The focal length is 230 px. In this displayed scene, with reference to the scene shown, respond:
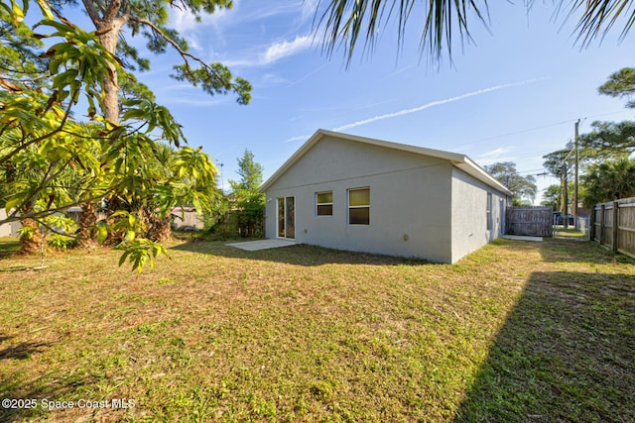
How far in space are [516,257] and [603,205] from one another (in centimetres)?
506

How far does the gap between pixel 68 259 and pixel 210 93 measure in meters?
8.60

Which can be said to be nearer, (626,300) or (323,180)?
(626,300)

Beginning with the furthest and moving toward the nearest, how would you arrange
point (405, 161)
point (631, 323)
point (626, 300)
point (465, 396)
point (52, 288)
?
point (405, 161)
point (52, 288)
point (626, 300)
point (631, 323)
point (465, 396)

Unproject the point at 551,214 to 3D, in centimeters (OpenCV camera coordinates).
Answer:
(1227, 16, 1208)

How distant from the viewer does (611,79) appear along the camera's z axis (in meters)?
12.4

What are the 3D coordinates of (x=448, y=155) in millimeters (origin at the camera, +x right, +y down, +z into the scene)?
(3278, -1410, 5734)

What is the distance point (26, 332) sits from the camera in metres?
2.82

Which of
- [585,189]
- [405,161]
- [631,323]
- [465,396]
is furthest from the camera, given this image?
[585,189]

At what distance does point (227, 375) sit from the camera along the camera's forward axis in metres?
2.10

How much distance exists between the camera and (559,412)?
172cm

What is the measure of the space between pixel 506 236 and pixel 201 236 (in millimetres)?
16397

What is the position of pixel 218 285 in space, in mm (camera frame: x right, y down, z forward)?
(-1955, 1474, 4555)

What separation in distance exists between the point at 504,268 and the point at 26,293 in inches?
387

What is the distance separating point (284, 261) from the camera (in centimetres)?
680

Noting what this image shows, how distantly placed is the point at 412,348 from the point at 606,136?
22277 mm

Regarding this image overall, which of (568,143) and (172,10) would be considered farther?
(568,143)

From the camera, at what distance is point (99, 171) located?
186cm

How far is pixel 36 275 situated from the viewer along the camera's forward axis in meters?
5.11

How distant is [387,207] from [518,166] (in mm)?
54994

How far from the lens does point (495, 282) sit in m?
4.59

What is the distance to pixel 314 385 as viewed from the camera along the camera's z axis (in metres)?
1.97

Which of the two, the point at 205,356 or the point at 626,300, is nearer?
the point at 205,356
